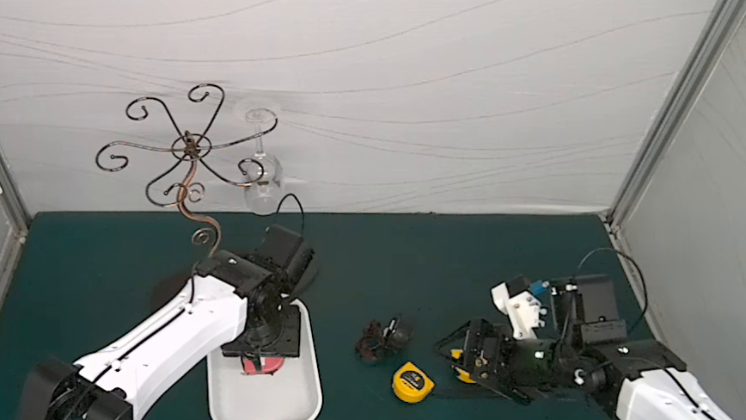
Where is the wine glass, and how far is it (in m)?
(264, 179), 0.971 m
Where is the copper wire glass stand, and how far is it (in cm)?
(194, 151), 88.3 cm
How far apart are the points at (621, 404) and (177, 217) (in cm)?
63.7
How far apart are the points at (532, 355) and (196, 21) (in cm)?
68.0
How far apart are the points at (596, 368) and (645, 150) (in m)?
0.698
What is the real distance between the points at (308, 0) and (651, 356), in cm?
66.8
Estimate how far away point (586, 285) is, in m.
0.670
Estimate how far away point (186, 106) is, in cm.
92.7
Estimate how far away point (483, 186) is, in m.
1.217
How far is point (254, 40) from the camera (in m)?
0.975
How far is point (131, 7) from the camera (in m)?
0.941
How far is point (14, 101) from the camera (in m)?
1.047
